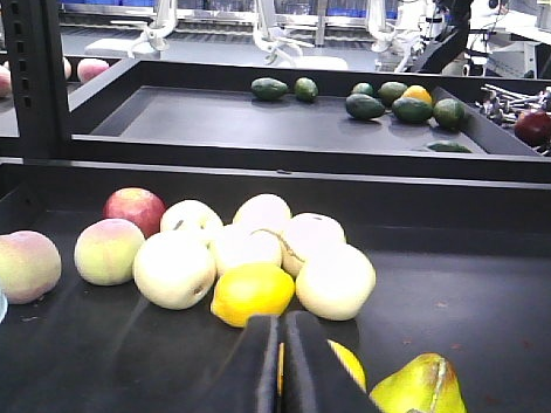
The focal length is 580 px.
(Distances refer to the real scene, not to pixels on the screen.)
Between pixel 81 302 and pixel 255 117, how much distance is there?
2.610 feet

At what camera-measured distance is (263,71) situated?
5.127 feet

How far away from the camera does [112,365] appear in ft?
1.764

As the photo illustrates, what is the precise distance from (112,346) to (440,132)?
96.0 cm

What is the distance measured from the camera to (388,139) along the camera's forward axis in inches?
48.66

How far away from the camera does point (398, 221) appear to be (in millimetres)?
841

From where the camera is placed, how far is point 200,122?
50.21 inches

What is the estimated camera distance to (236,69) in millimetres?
1568

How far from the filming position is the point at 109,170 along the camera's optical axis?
0.814 m

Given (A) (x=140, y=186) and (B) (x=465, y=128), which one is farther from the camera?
(B) (x=465, y=128)

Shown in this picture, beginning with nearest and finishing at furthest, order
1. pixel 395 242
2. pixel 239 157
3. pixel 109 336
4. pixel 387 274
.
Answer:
pixel 109 336 < pixel 387 274 < pixel 395 242 < pixel 239 157

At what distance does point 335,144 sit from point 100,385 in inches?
30.52

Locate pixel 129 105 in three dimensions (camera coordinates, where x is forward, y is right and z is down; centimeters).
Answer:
(136.7, -34.4, -23.7)

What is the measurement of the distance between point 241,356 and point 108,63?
1.576 m

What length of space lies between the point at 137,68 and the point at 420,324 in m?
1.128

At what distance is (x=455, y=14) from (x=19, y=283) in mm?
2189

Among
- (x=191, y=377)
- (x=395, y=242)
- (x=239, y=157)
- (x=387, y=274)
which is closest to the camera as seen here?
(x=191, y=377)

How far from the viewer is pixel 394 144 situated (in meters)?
1.203

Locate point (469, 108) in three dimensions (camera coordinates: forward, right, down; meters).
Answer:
(1.320, 0.441, -0.224)

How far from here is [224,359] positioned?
1.810ft

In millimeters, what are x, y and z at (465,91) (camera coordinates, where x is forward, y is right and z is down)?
(1566, 510, -309)

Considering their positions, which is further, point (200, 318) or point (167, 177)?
point (167, 177)

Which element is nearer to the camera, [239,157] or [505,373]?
[505,373]
